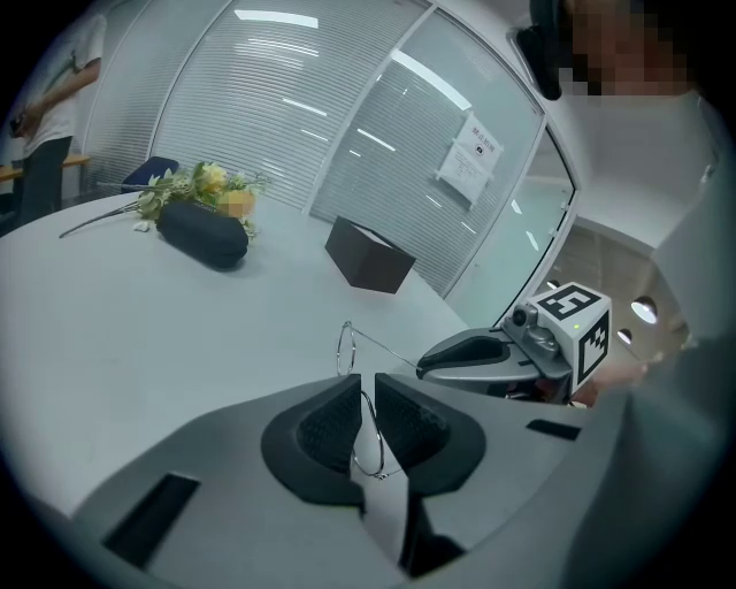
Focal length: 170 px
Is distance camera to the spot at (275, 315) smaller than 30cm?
Yes.
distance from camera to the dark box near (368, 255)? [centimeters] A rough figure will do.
31cm.
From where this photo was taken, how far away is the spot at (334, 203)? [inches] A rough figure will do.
32in.
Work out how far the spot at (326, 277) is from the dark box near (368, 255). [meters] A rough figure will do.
0.09m.
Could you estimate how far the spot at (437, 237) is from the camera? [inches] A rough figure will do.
40in.
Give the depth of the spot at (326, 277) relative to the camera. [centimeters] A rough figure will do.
32cm.
